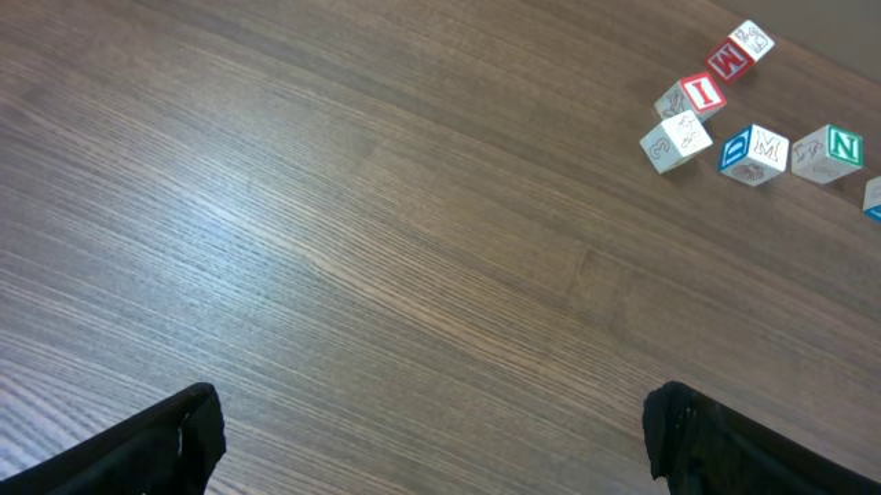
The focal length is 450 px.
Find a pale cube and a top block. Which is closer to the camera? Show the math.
Pale cube: pixel (677, 139), depth ≈ 31.3 cm
Top block: pixel (748, 43), depth ≈ 35.0 cm
Comparison: 31.3 < 35.0
Closer to the camera: pale cube
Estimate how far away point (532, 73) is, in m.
0.345
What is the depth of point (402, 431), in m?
0.255
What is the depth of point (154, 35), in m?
0.302
